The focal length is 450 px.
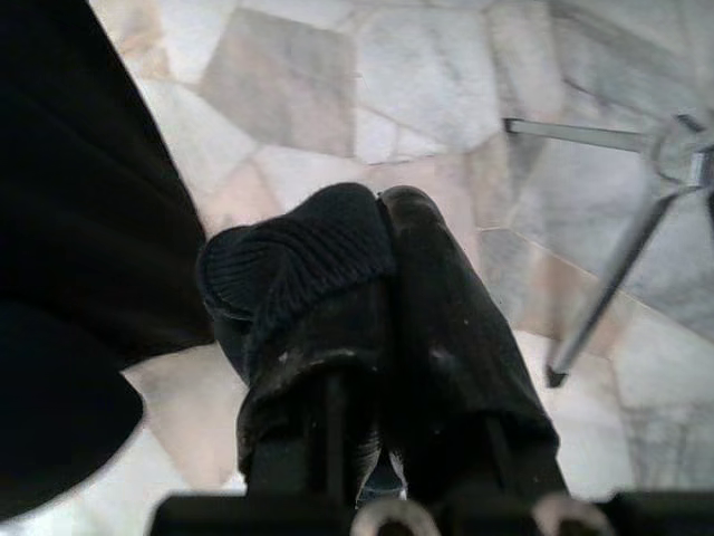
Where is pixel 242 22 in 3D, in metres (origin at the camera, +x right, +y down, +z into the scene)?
(-0.216, -0.454, 0.850)

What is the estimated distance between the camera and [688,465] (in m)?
0.713

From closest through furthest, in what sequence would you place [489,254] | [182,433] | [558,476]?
[558,476], [182,433], [489,254]

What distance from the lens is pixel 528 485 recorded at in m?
0.075

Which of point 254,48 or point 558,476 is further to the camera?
point 254,48

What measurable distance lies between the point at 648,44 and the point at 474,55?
0.362m

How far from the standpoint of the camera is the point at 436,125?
82.8 cm

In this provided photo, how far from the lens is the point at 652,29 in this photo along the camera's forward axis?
916 millimetres

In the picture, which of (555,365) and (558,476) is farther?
(555,365)

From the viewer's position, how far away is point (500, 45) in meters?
0.880

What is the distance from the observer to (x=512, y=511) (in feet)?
0.203

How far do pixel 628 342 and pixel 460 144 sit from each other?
1.459 feet

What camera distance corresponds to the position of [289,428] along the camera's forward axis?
0.079 meters

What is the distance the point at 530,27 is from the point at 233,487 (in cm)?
97.9

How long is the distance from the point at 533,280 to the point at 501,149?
0.248 m

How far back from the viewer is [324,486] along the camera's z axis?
6.8 cm

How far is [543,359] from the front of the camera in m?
0.734

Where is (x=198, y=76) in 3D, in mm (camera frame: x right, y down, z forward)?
(-287, -337, 814)

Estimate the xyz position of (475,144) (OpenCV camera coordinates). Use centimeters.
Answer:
(21.6, -21.7, 82.4)

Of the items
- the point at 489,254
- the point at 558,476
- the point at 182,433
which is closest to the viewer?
the point at 558,476

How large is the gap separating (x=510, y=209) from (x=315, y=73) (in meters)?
0.434

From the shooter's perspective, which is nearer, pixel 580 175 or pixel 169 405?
pixel 169 405

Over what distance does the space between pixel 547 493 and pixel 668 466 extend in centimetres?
83.1
